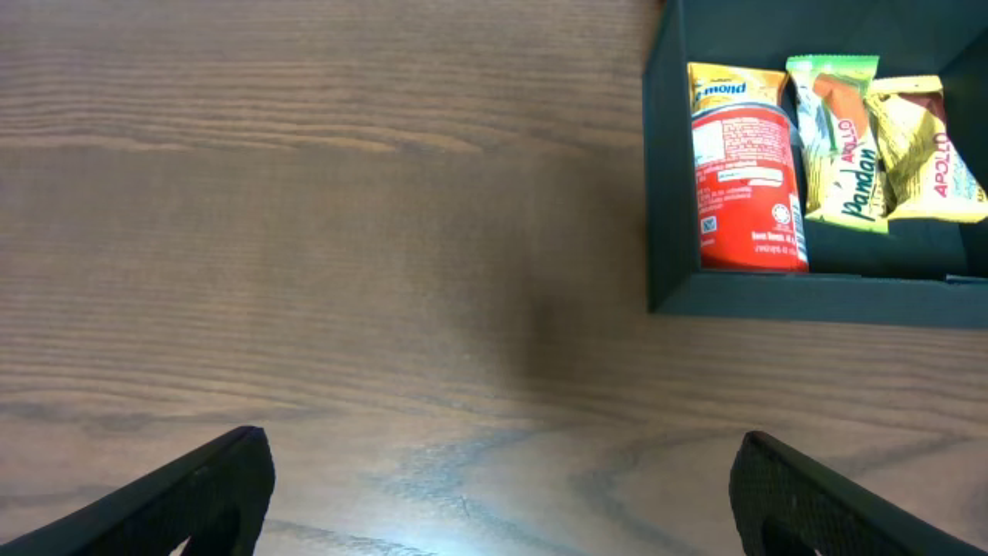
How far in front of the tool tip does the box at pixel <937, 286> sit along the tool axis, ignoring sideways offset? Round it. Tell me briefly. Roughly 13cm.
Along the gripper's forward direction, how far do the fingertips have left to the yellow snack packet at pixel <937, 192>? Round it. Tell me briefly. 21cm.
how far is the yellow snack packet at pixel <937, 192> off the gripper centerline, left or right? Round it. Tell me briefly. Estimate: 25cm to the right.
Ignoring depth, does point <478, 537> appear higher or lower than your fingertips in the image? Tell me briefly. In the image, point <478, 537> appears lower than the fingertips.
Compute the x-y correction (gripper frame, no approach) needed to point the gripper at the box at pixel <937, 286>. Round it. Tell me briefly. Move 20cm to the right and 3cm down.
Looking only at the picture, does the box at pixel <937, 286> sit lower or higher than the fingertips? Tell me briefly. In the picture, the box at pixel <937, 286> appears higher than the fingertips.
